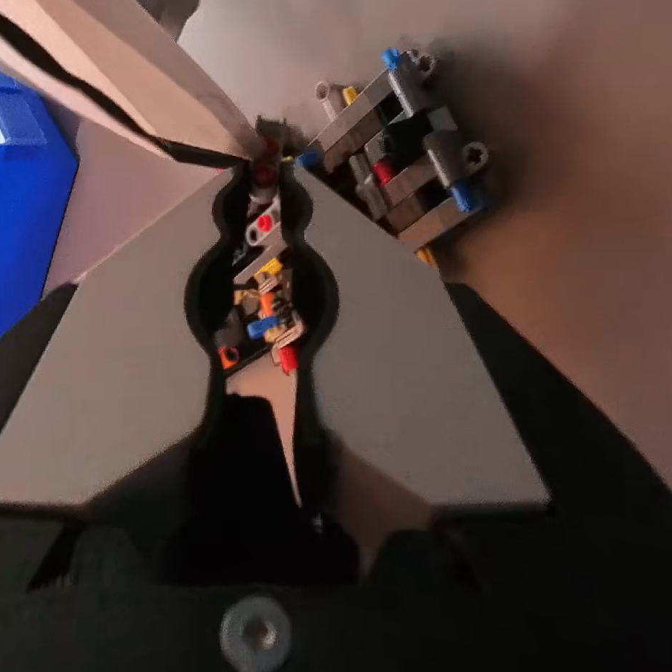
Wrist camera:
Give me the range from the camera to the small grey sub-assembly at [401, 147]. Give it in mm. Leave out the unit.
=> 168
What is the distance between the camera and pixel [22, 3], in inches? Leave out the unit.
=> 4.2
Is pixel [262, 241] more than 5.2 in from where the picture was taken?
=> yes
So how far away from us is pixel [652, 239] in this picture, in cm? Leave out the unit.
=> 14.8
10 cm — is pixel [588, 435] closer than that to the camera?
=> yes
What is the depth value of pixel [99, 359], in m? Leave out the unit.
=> 0.079
